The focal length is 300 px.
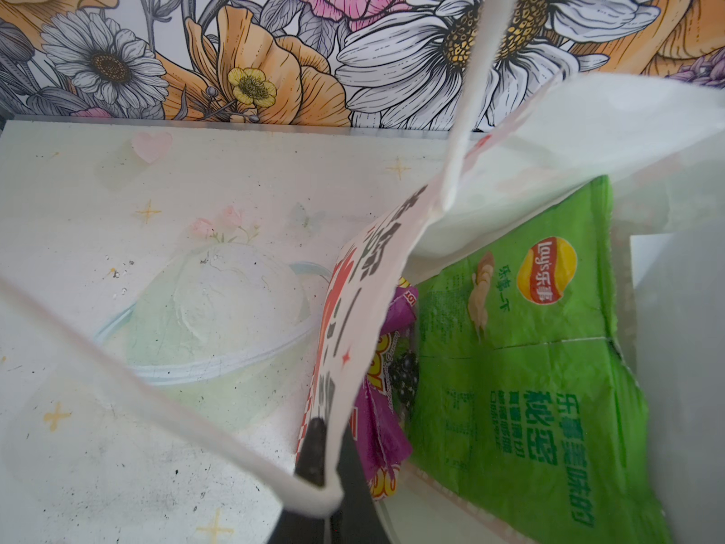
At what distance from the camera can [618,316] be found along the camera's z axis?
15.7 centimetres

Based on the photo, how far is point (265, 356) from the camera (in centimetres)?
32.5

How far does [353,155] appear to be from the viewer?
42.2 centimetres

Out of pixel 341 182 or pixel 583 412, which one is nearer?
pixel 583 412

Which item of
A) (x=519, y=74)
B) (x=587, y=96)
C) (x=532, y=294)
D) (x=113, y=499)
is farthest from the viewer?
(x=519, y=74)

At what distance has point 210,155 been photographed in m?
0.384

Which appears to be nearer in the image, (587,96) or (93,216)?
(587,96)

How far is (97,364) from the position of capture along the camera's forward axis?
0.285 metres

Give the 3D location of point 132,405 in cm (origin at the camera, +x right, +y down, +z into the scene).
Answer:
(-22.7, 12.4, 28.1)

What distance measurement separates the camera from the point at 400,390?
11.54 inches

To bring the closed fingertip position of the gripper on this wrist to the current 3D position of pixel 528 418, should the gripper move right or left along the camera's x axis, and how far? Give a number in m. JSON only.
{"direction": "right", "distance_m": 0.100}

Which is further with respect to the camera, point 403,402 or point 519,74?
point 519,74

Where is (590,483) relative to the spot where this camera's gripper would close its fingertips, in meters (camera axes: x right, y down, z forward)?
(0.110, 0.039, 0.055)

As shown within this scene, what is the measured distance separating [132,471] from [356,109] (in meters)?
0.470

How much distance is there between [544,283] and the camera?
182 millimetres

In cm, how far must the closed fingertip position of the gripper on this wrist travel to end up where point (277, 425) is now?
24.7

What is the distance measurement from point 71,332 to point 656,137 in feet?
1.521

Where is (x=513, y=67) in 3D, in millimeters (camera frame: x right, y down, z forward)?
(185, -238, 396)

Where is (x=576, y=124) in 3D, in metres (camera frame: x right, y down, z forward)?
(0.083, -0.054, 0.129)

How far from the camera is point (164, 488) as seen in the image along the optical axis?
274 millimetres

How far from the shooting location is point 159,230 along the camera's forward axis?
13.46 inches

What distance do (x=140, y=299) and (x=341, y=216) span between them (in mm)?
250

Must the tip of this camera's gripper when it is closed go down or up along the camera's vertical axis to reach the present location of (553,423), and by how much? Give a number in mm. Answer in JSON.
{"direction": "down", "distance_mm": 22}

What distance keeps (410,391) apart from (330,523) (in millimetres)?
235

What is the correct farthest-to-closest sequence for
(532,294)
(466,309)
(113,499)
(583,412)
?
(113,499)
(466,309)
(532,294)
(583,412)

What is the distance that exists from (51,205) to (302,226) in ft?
0.992

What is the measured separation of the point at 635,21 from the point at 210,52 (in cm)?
47.4
